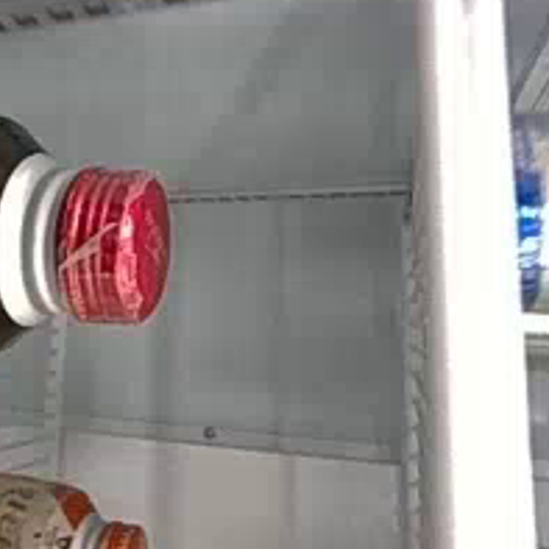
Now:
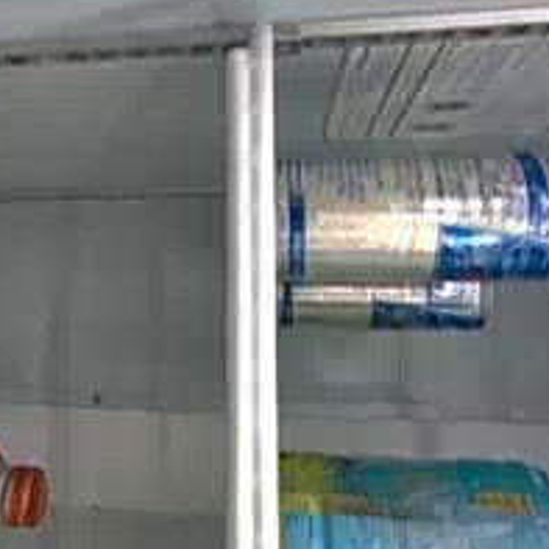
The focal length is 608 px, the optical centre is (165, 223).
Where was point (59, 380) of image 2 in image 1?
[166, 410]
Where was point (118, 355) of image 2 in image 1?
[233, 384]
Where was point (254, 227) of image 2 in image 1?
[479, 223]
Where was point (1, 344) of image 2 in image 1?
[101, 366]
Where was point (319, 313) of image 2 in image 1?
hidden
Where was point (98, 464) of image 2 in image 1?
[211, 512]
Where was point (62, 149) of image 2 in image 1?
[164, 139]
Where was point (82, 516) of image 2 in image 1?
out of view
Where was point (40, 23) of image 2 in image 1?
out of view
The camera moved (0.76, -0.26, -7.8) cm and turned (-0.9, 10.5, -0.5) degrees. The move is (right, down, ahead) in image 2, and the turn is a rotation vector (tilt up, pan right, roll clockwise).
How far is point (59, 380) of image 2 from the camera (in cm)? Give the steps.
Same point in image 1: (166, 410)
Lens distortion: small
Without the rotation = (166, 410) rotated by (0.9, -10.5, 0.5) degrees = (52, 402)
Disparity in y = 402 - 380 = 22 px
Pixels from centre = 402 - 223 = 179 px
Depth = (focal length · move down - pixels from centre · move ahead) / disparity = (608 · (-0.26) - 179 · (-7.8)) / 22 = (-158.08 - (-1396.2)) / 22 = 1238.12 / 22 = 56.3 cm
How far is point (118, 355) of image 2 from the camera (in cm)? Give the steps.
Same point in image 1: (233, 384)
Lens distortion: small
Without the rotation = (233, 384) rotated by (0.9, -10.5, 0.5) degrees = (120, 373)
Disparity in y = 373 - 355 = 18 px
Pixels from centre = 373 - 223 = 150 px
Depth = (focal length · move down - pixels from centre · move ahead) / disparity = (608 · (-0.26) - 150 · (-7.8)) / 18 = (-158.08 - (-1170)) / 18 = 1011.92 / 18 = 56.2 cm
